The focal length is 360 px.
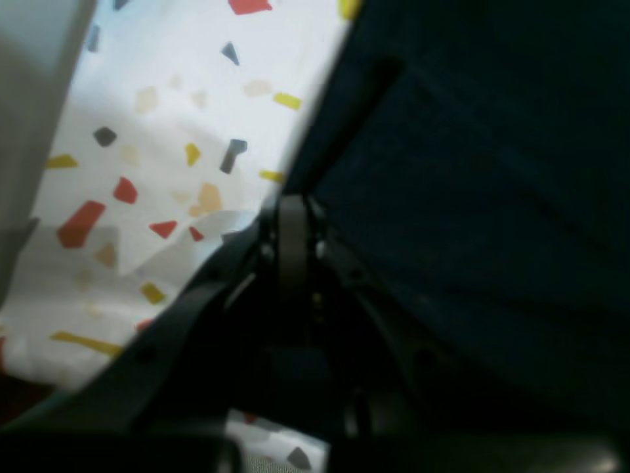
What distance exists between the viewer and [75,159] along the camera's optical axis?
12.5 cm

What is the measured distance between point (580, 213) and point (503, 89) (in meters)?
0.064

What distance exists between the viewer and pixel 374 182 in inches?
5.68

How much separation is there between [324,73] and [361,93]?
0.017m

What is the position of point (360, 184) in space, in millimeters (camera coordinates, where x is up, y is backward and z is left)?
(21, -143, -18)

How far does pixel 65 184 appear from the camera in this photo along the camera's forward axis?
0.125 metres

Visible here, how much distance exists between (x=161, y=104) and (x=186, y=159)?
0.86 inches

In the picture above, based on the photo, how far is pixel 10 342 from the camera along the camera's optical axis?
123 mm

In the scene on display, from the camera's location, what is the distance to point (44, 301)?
0.130 meters

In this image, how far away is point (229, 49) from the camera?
0.136 metres

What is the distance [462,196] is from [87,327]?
15.9cm

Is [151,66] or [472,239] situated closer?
[151,66]

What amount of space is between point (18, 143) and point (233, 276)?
0.119 m

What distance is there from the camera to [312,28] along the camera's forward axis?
14.1 centimetres

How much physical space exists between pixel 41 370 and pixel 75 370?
0.47 inches

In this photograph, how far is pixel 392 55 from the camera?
0.146 meters

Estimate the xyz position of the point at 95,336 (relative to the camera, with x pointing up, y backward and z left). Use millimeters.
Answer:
(-39, -132, 86)

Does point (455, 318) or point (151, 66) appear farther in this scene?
point (455, 318)

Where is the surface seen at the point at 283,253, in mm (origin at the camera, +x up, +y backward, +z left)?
(-5, -99, 9)

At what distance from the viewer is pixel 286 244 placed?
10.0 cm
